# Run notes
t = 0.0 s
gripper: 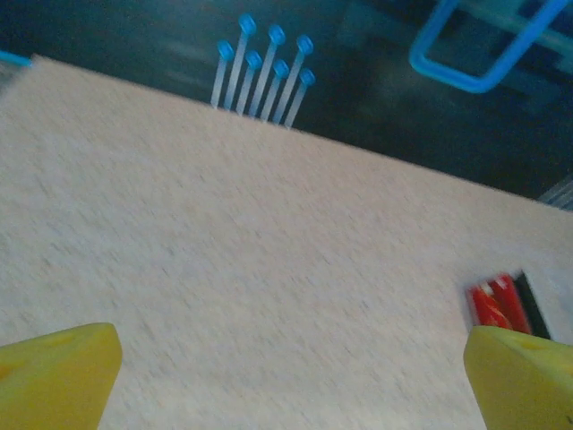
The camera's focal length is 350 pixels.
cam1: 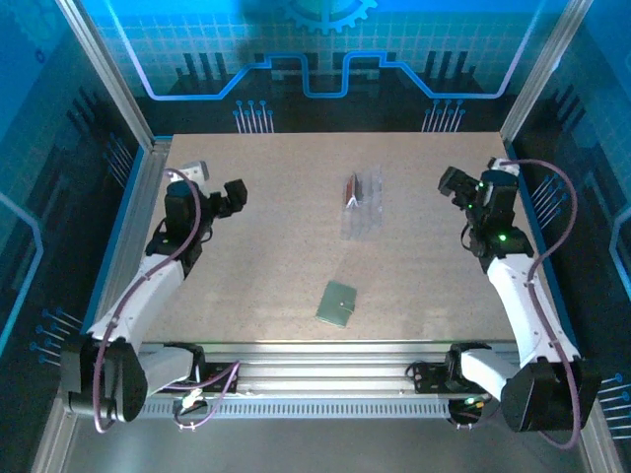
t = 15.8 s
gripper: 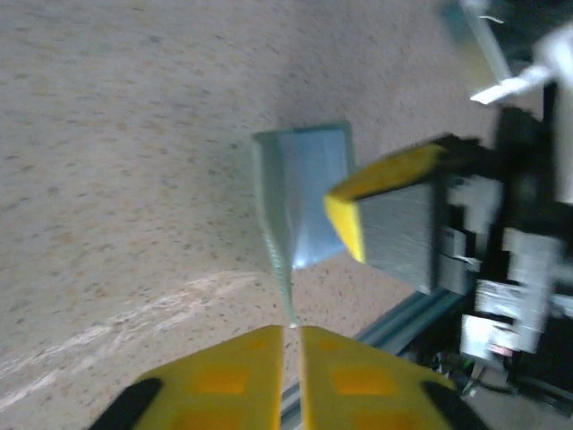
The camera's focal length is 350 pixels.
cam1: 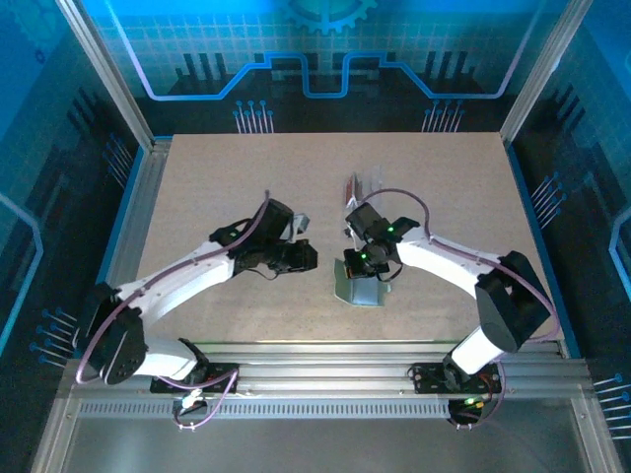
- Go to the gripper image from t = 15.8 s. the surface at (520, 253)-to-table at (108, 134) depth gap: 2.8 in
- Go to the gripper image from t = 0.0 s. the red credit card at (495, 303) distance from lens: 15.8 in
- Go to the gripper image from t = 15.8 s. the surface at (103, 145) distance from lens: 7.2 in
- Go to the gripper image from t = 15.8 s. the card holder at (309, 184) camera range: 10.2 in
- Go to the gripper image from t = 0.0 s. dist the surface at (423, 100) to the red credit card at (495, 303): 11.2 in
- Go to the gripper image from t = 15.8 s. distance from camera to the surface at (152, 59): 7.6 in
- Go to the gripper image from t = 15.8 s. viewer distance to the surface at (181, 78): 8.0 in
